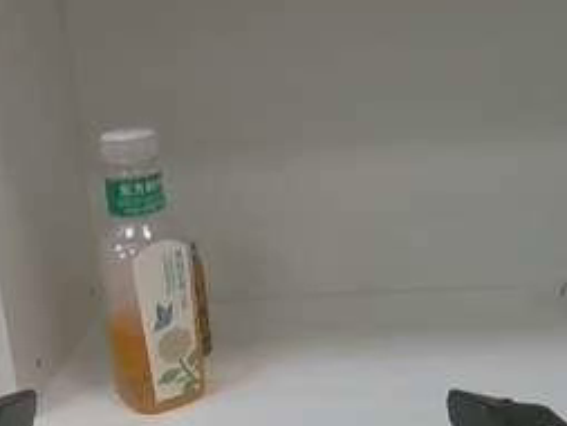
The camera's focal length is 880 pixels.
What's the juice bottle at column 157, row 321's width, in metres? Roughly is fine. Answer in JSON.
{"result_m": 0.07}

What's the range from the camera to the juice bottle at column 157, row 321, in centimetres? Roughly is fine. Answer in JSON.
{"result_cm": 62}

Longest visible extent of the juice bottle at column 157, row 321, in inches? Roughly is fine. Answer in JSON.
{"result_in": 8}

